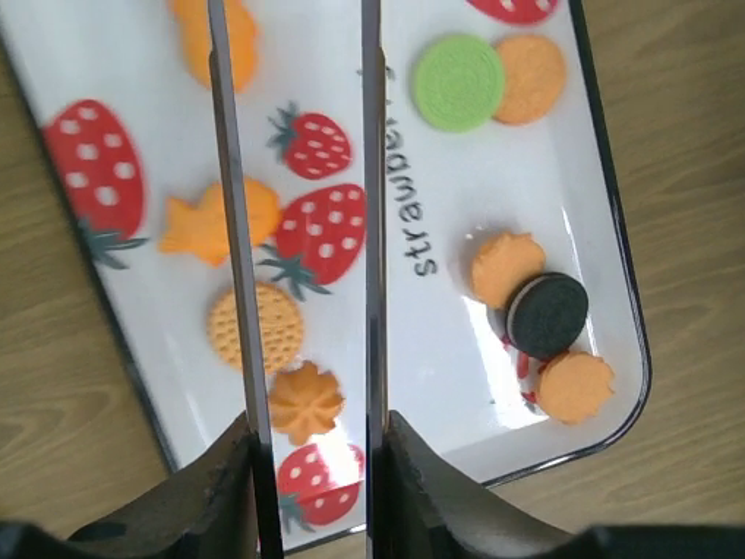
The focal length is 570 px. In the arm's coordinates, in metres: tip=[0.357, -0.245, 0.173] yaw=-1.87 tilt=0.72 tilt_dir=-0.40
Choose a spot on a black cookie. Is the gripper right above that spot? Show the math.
Black cookie: pixel (546, 315)
Spot straight below the gripper: (300, 342)
Error right in the image ≈ 0.127 m
Error up in the image ≈ 0.013 m
Image right, in the arm's axes = (cos(yaw), sin(yaw)) = (cos(-1.87), sin(-1.87)) = (-0.295, -0.956)
Image up, in the arm's axes = (-sin(yaw), cos(yaw)) = (0.956, -0.295)
Move = error right × image right + error up × image up = 0.127 × (-0.295, -0.956) + 0.013 × (0.956, -0.295) = (-0.025, -0.125) m
Goal = tip + move = (0.357, -0.245) + (-0.025, -0.125) = (0.332, -0.370) m
Distance to move = √((-0.025)² + (-0.125)²) = 0.127 m
Lined up (within 0.02 m)? 0.127 ≥ 0.02, so no
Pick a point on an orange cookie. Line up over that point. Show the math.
Orange cookie: pixel (533, 59)
Spot straight below the gripper: (300, 342)
Error right in the image ≈ 0.117 m
Error up in the image ≈ 0.140 m
Image right, in the arm's axes = (cos(yaw), sin(yaw)) = (cos(-1.87), sin(-1.87)) = (-0.295, -0.956)
Image up, in the arm's axes = (-sin(yaw), cos(yaw)) = (0.956, -0.295)
Move = error right × image right + error up × image up = 0.117 × (-0.295, -0.956) + 0.140 × (0.956, -0.295) = (0.099, -0.153) m
Goal = tip + move = (0.357, -0.245) + (0.099, -0.153) = (0.456, -0.398) m
Distance to move = √(0.099² + (-0.153)²) = 0.182 m
Lined up before the move (within 0.02 m)? 0.182 ≥ 0.02, so no
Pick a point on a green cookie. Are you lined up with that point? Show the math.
Green cookie: pixel (458, 87)
Spot straight below the gripper: (300, 342)
Error right in the image ≈ 0.080 m
Error up in the image ≈ 0.125 m
Image right, in the arm's axes = (cos(yaw), sin(yaw)) = (cos(-1.87), sin(-1.87)) = (-0.295, -0.956)
Image up, in the arm's axes = (-sin(yaw), cos(yaw)) = (0.956, -0.295)
Move = error right × image right + error up × image up = 0.080 × (-0.295, -0.956) + 0.125 × (0.956, -0.295) = (0.096, -0.113) m
Goal = tip + move = (0.357, -0.245) + (0.096, -0.113) = (0.453, -0.358) m
Distance to move = √(0.096² + (-0.113)²) = 0.148 m
Lined up (within 0.02 m)? 0.148 ≥ 0.02, so no
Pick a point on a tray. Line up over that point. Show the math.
Tray: pixel (539, 179)
Spot straight below the gripper: (300, 342)
Error right in the image ≈ 0.128 m
Error up in the image ≈ 0.083 m
Image right, in the arm's axes = (cos(yaw), sin(yaw)) = (cos(-1.87), sin(-1.87)) = (-0.295, -0.956)
Image up, in the arm's axes = (-sin(yaw), cos(yaw)) = (0.956, -0.295)
Move = error right × image right + error up × image up = 0.128 × (-0.295, -0.956) + 0.083 × (0.956, -0.295) = (0.042, -0.147) m
Goal = tip + move = (0.357, -0.245) + (0.042, -0.147) = (0.399, -0.392) m
Distance to move = √(0.042² + (-0.147)²) = 0.153 m
Lined up before the move (within 0.02 m)? 0.153 ≥ 0.02, so no
